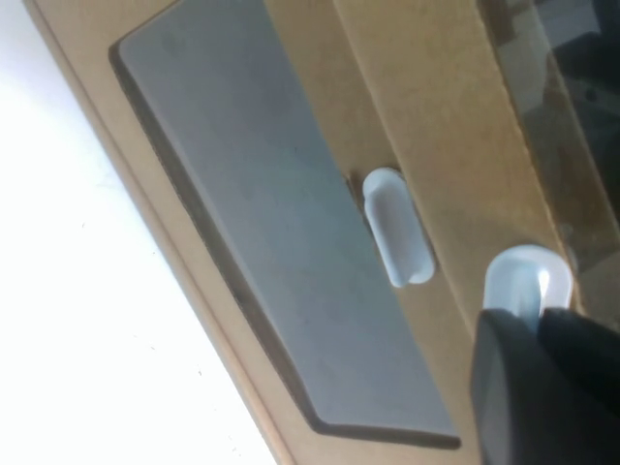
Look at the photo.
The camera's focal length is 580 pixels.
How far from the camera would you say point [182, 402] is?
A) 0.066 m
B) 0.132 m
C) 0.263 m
C) 0.263 m
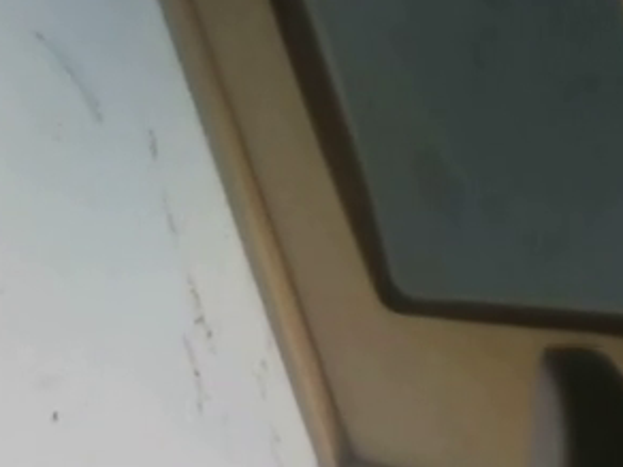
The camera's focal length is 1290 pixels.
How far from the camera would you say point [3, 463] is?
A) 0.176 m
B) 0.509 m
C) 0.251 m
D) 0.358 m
C) 0.251 m
